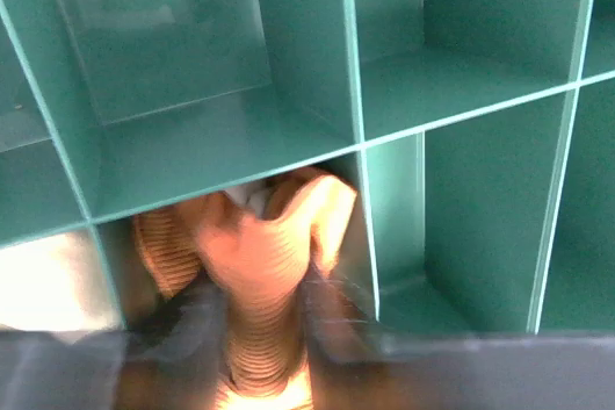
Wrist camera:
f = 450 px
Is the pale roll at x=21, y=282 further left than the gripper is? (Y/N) Y
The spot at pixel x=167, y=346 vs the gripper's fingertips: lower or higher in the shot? In the shot, the spot at pixel x=167, y=346 appears lower than the gripper's fingertips.
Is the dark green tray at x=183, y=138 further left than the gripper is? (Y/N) Y
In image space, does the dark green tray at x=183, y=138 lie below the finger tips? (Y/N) N.
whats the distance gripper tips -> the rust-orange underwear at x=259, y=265 approx 1.9 inches
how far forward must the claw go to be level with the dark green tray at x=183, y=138 I'd say 0.3 inches.
